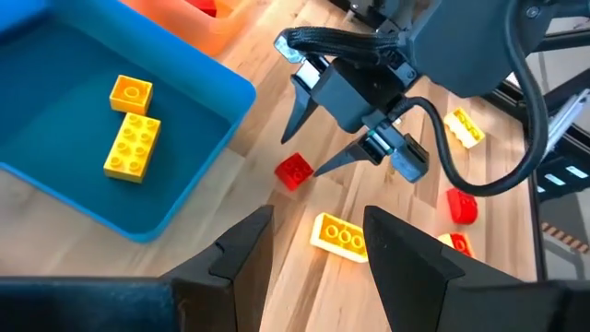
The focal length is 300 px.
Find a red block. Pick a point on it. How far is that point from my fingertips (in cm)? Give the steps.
Where the fingertips would meet: at (324, 221), depth ≈ 11.0 cm
Red block: at (293, 171), depth ≈ 33.8 cm
Ahead = object depth - fingertip depth = 33.8 - 11.0 = 22.8 cm
Right of the fingertips ≈ -1.4 cm
Down from the fingertips ≈ -1.7 cm
Straight-line distance = √(ahead² + right² + down²) = √(22.8² + (-1.4)² + (-1.7)²) = 22.9 cm
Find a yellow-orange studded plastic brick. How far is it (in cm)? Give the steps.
Location: (132, 150)
Edges: (121, 179), (142, 117)
Span in pixels = √((142 - 121)² + (179 - 117)²) = 65 px
Physical span ≈ 6.6 cm
Depth = focal length × physical span / span in pixels = 300 × 6.6 / 65 = 30.5 cm
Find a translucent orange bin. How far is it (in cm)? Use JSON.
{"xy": [206, 31], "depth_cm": 35.0}
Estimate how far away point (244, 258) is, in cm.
6.7
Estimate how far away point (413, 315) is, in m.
0.07
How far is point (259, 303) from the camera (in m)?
0.08
